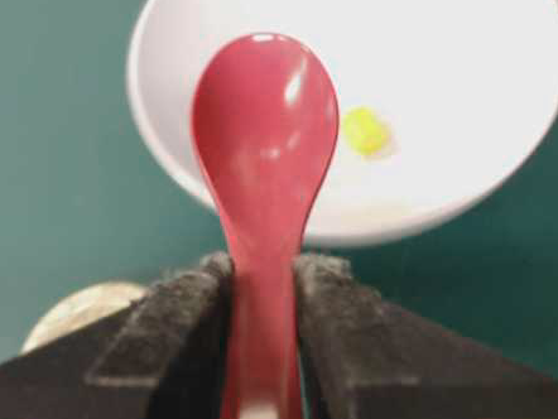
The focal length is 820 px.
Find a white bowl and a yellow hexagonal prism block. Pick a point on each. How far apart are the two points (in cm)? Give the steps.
White bowl: at (470, 10), depth ≈ 33.4 cm
Yellow hexagonal prism block: at (365, 130), depth ≈ 32.9 cm
Offset in the image plane ≈ 6.6 cm
Depth offset = 33.4 - 32.9 = 0.5 cm
Distance = sqrt(offset in the image plane^2 + depth offset^2) = sqrt(6.6^2 + 0.5^2) = 6.6 cm
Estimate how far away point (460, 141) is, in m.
0.322
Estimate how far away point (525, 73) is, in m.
0.298
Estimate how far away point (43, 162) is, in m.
0.367
